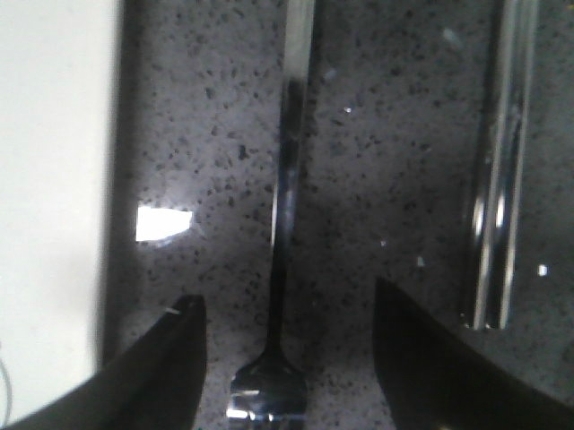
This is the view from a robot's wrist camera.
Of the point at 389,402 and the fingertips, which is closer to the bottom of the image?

The point at 389,402 is nearer the bottom of the image than the fingertips.

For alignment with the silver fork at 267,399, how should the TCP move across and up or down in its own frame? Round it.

Move the gripper 0.01 meters left and 0.03 meters down.

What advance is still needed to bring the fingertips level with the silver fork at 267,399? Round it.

About 0.01 meters, forward only.

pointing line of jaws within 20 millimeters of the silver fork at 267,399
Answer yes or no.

No.

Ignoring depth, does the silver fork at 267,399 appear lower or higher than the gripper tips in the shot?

In the shot, the silver fork at 267,399 appears lower than the gripper tips.

